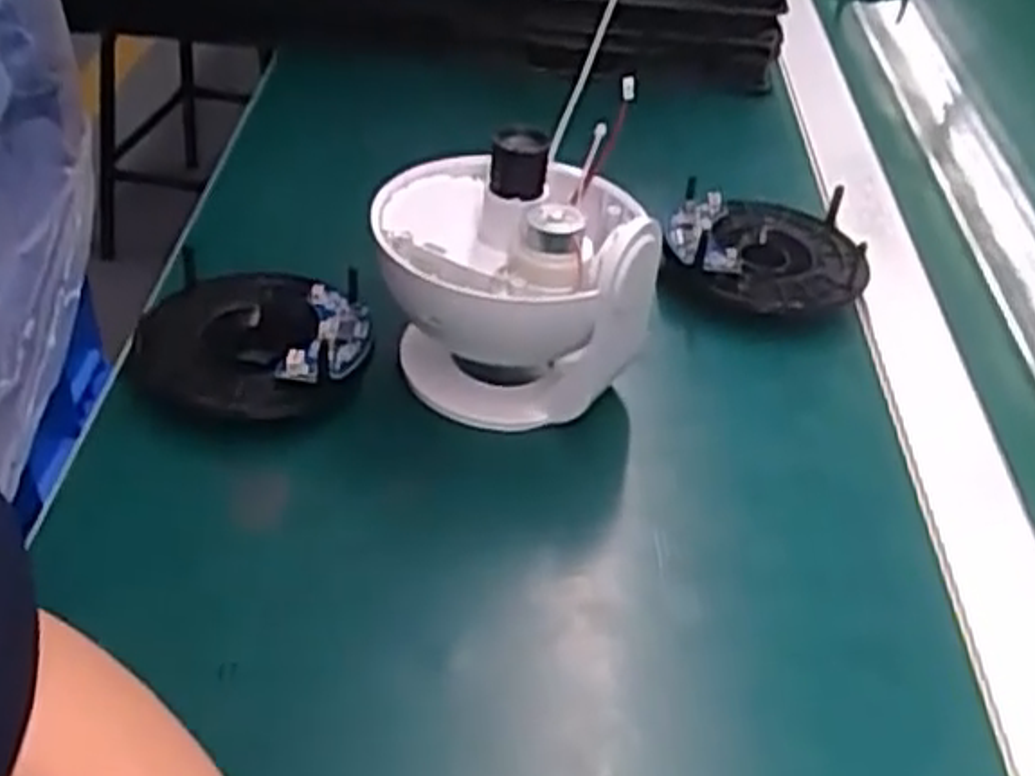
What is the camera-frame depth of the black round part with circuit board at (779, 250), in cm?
60.2
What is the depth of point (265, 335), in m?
0.507
